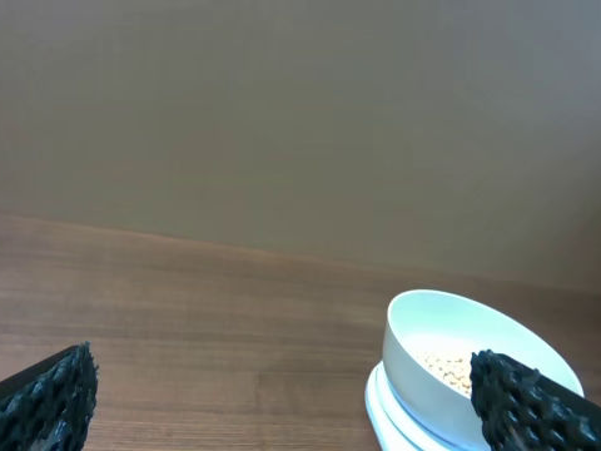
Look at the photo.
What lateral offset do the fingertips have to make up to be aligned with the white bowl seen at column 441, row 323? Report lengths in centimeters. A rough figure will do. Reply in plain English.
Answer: Measured left/right from the fingertips, the white bowl sits 16 cm to the right.
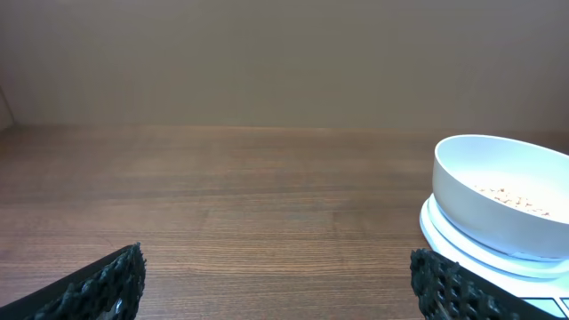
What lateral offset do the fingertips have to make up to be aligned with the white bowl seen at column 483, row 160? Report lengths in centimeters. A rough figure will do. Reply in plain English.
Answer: Measured left/right from the fingertips, the white bowl sits 25 cm to the right.
